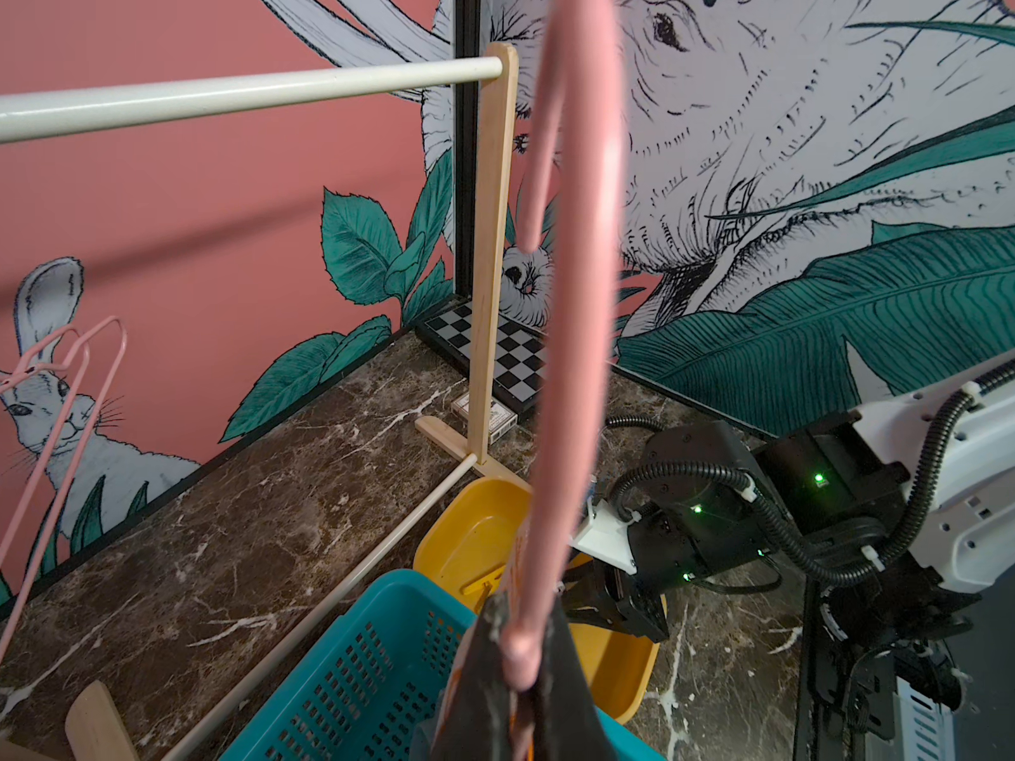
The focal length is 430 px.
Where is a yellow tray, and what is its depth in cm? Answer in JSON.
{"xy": [465, 545], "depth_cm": 51.5}
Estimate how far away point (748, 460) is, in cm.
28.2
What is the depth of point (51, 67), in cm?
36.1
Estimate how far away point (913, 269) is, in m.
0.54
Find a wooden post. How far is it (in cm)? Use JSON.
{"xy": [498, 91], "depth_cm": 32.9}
